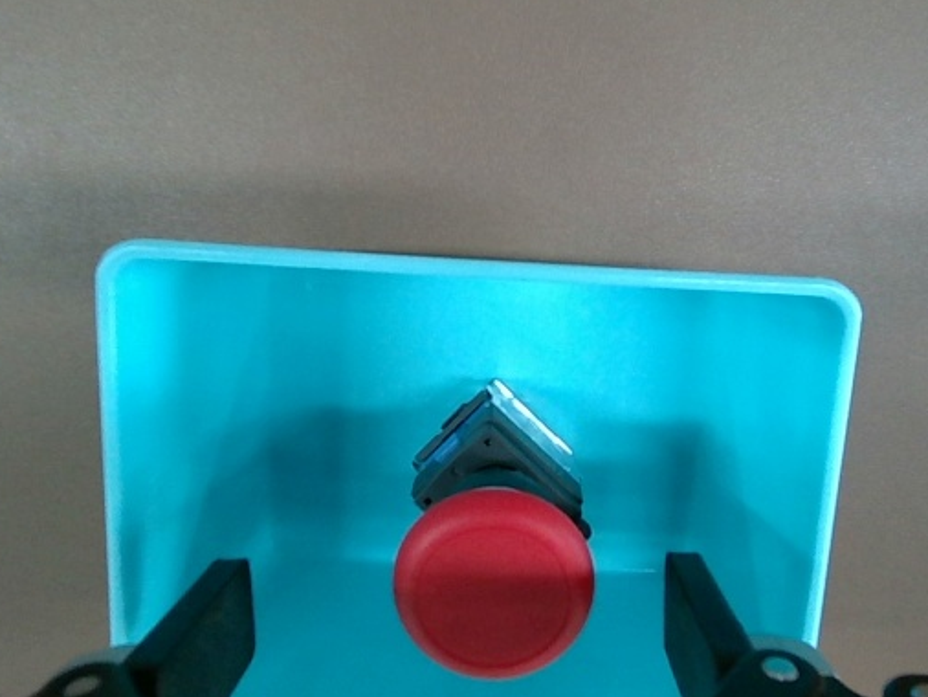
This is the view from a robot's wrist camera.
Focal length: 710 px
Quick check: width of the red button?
38 millimetres
